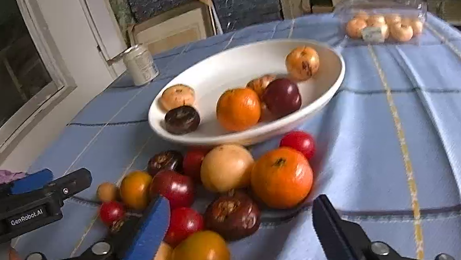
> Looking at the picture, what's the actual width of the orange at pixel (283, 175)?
4.4 cm
